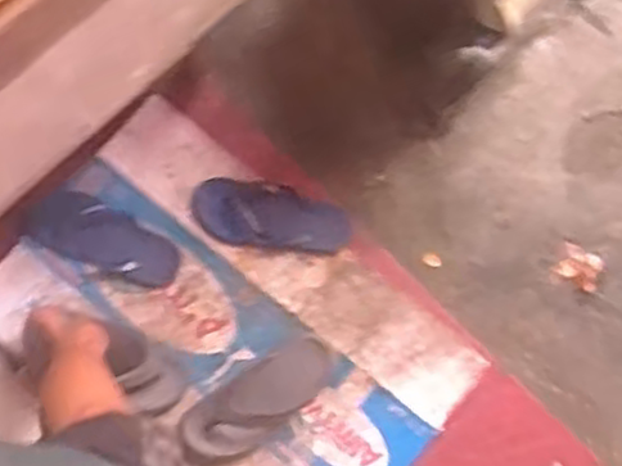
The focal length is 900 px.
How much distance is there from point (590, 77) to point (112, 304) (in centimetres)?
88.5

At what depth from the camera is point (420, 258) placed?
1.51 metres

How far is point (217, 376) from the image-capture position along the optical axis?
4.382ft

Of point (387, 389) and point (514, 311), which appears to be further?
point (514, 311)

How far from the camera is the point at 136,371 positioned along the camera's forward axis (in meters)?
1.27

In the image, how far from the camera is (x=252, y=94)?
1.58m

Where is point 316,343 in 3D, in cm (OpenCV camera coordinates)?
(0.7, 16.6, 135.2)

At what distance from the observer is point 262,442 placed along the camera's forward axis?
1334mm

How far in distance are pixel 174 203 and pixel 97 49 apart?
18.81 inches

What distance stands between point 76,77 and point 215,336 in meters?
0.54

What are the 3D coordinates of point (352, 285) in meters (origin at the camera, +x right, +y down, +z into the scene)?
(0.062, 0.082, 1.409)

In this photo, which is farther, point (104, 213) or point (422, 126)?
point (422, 126)

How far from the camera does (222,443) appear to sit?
1298 millimetres

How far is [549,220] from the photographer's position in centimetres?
155.4

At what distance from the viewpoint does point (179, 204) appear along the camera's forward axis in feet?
4.53

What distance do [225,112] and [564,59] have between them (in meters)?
0.59

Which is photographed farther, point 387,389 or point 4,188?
point 387,389

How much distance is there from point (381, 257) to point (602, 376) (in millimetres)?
419

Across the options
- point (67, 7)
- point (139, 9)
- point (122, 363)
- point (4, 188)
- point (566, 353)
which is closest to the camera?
point (67, 7)

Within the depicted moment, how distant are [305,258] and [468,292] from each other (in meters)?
0.28

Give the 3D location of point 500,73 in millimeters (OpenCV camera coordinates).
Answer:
(315, -269, 1577)

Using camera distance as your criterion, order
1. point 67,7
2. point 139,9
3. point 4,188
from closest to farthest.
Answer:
point 67,7 < point 139,9 < point 4,188

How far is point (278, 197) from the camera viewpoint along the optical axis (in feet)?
4.58
